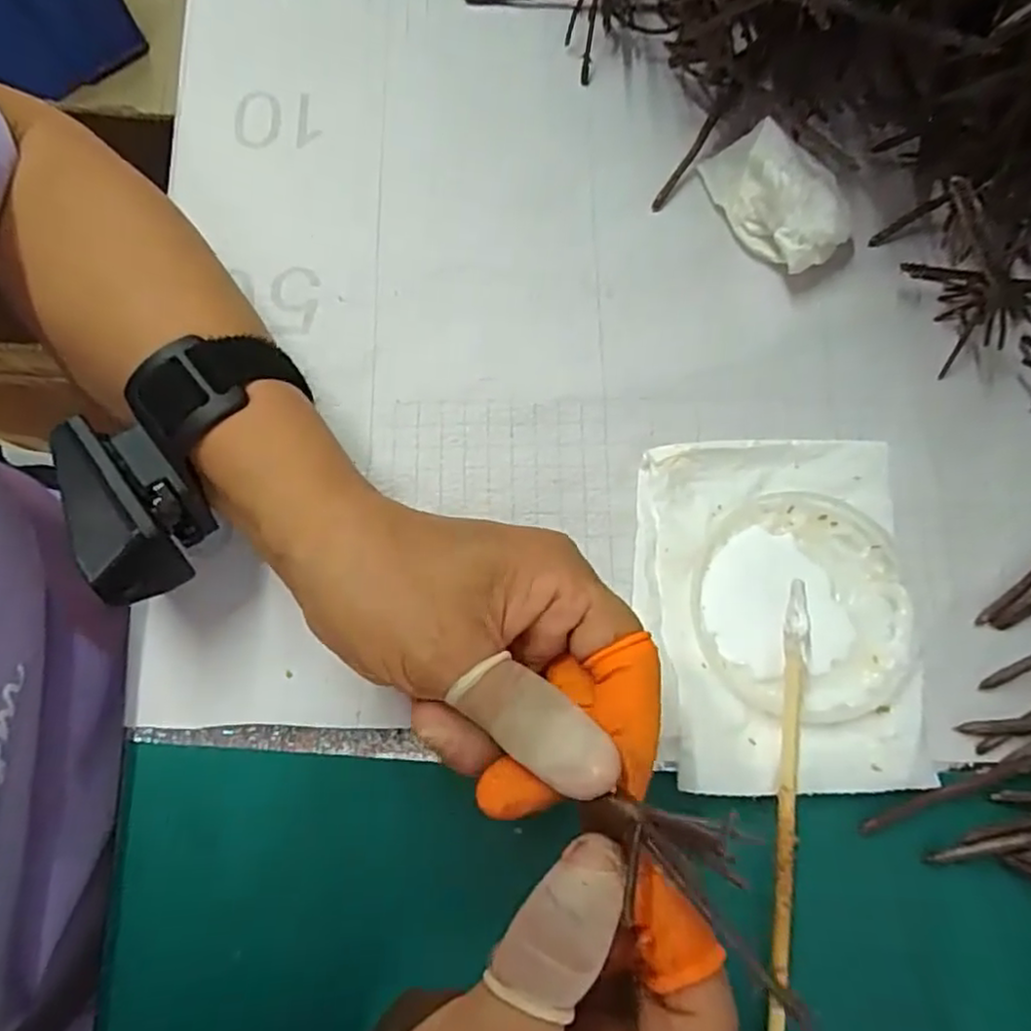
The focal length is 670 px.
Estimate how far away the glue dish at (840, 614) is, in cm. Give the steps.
Edges: (808, 493), (808, 724)
Real size: about 9.2 cm
Apparent size = 724 - 493 = 231 px
Depth = focal length * real size / apparent size = 670 * 9.2 / 231 = 26.7 cm
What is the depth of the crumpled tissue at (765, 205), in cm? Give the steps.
Edges: (739, 139), (823, 263)
Real size: about 6.7 cm
Apparent size = sqrt((823 - 739)^2 + (263 - 139)^2) = 150 px
Depth = focal length * real size / apparent size = 670 * 6.7 / 150 = 29.9 cm
